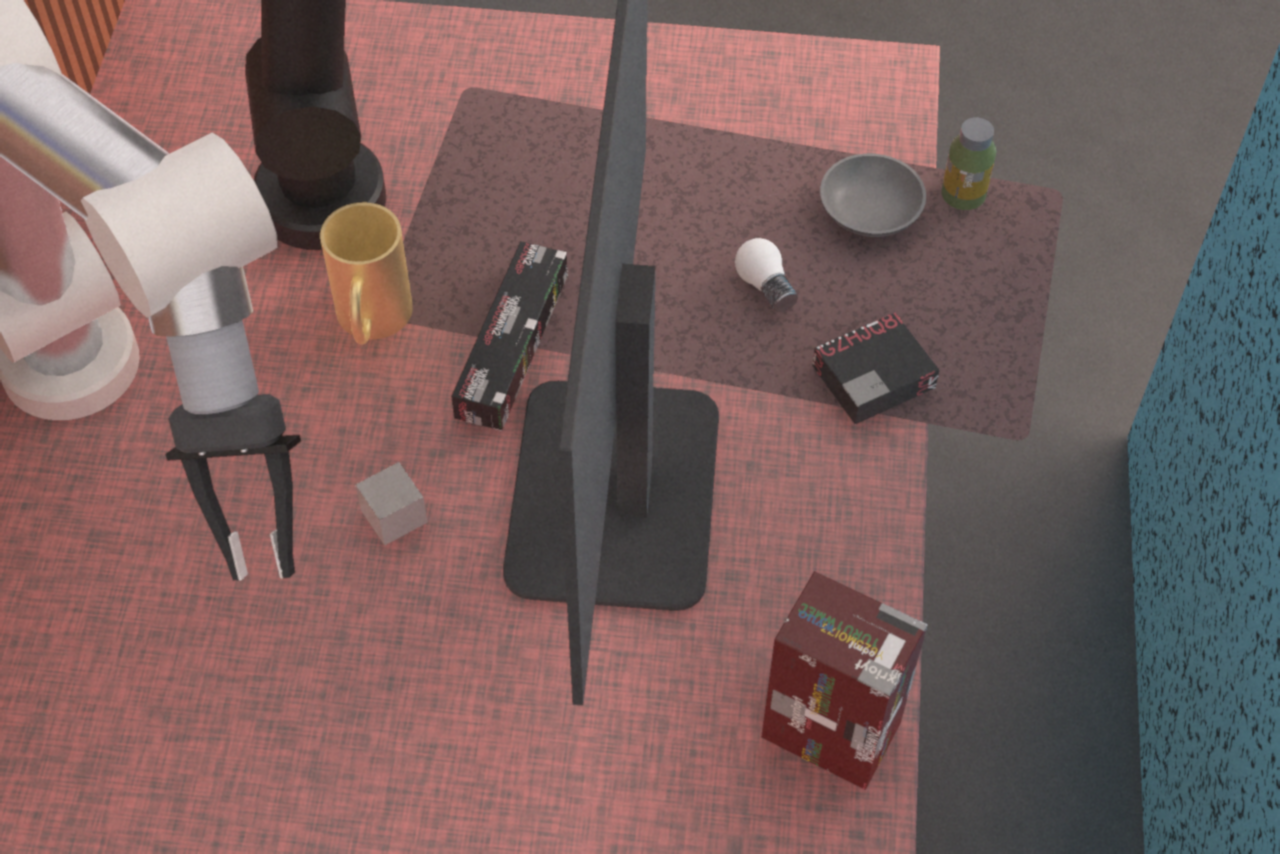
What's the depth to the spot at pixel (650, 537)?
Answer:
around 1.60 m
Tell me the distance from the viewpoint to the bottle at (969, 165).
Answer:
around 1.77 m
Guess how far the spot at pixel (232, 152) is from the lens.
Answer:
around 1.30 m
